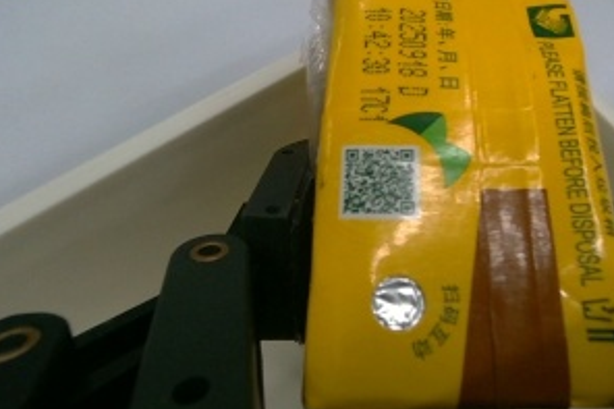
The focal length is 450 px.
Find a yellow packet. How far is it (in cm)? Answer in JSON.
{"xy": [476, 314], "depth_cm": 6.4}
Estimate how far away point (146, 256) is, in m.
0.11
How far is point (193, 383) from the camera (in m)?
0.05
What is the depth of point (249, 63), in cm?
19.6
